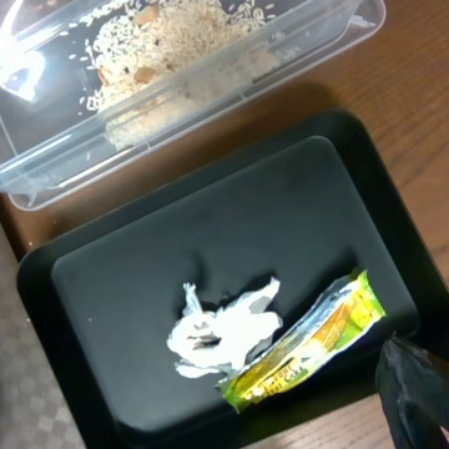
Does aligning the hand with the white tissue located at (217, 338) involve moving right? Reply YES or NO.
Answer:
YES
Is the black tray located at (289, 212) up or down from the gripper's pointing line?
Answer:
down
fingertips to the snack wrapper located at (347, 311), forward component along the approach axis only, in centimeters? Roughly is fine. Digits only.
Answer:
16
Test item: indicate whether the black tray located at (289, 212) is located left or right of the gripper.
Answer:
right
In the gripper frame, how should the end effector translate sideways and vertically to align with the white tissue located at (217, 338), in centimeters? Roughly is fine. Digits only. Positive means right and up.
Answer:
(3, -13)
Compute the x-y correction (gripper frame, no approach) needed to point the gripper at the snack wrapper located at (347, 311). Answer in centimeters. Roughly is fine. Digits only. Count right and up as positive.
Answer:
(12, -11)
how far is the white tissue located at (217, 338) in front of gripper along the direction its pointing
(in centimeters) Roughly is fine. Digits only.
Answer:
17
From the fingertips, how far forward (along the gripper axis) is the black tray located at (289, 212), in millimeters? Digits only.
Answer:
214
